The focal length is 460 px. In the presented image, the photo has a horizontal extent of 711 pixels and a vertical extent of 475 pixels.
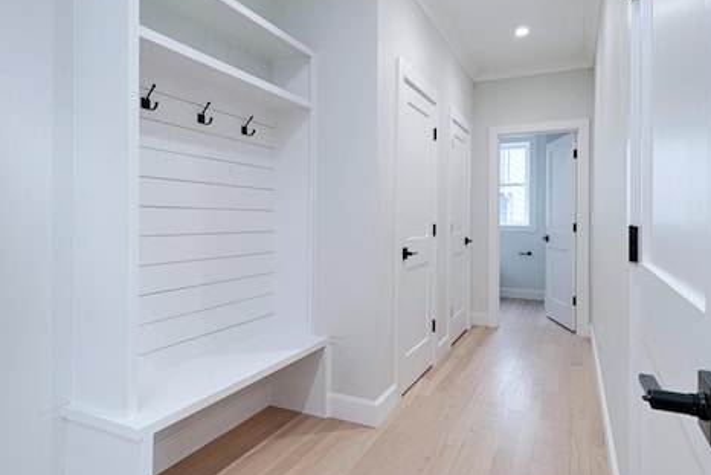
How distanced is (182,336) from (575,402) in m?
2.45

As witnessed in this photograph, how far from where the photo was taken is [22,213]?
1622mm

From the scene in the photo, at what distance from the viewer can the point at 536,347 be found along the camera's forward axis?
4.22 m

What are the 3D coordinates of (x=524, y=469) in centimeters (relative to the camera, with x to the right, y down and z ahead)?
(80, 111, 212)

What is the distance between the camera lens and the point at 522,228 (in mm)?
6984

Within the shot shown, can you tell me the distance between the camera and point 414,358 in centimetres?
322

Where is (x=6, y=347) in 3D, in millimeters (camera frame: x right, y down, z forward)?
(-1187, 377, 1571)

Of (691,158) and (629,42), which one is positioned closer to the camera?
(691,158)

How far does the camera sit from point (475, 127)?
5134 millimetres

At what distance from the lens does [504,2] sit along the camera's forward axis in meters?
3.56

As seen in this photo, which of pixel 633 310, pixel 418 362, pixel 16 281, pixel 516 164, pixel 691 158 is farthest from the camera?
pixel 516 164

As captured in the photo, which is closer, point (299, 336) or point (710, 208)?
point (710, 208)

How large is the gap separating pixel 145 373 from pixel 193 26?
1.65 m

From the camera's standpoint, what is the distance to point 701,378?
57 cm

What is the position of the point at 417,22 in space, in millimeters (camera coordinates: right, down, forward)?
(443, -1522, 3324)

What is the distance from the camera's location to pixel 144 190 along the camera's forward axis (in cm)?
205

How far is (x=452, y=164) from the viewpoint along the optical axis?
424cm

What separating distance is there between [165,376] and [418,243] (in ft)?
6.22

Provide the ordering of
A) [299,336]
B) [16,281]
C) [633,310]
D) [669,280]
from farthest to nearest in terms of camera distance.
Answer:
1. [299,336]
2. [16,281]
3. [633,310]
4. [669,280]

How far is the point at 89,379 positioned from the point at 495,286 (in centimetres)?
422

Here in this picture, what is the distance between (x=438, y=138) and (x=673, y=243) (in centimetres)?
307

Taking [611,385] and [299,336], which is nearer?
[611,385]

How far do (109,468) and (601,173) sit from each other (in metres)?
3.22
